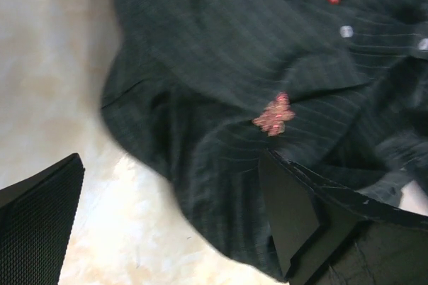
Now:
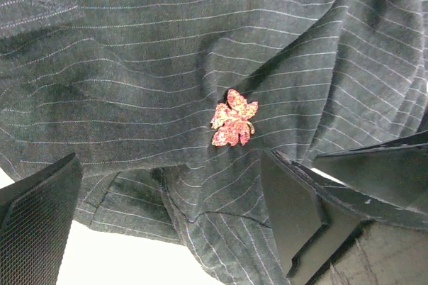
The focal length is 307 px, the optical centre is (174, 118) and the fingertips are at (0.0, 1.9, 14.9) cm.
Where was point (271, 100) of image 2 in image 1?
[304, 116]
